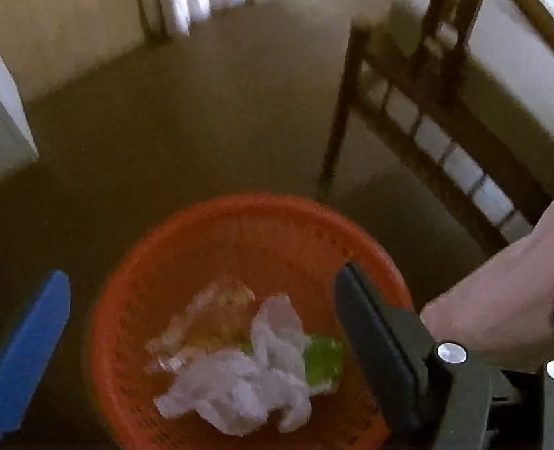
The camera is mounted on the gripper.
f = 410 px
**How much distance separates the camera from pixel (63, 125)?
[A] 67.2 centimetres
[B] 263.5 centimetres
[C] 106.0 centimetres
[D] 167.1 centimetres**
[C]

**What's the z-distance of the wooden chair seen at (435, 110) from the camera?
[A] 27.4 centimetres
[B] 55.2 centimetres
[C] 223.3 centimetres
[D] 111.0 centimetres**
[B]

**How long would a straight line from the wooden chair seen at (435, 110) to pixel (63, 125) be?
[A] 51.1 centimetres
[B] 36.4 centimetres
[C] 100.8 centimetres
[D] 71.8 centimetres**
[C]

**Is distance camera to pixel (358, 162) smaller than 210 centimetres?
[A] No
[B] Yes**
[B]

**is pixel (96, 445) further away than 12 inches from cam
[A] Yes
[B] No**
[A]

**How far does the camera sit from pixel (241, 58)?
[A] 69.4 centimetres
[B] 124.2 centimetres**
[B]

